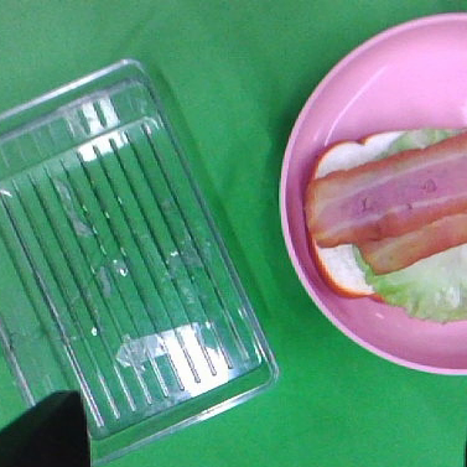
The lateral correction needed for the pink plate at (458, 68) is to the right.
The lateral shift required before the jaws line up with the white bread slice at (337, 265) is 40 mm to the right.
The remaining forward travel before the fingers are even with the white bread slice at (337, 265) is 239 mm.
In this camera frame, the fingers aim at the pink plate once they move up.
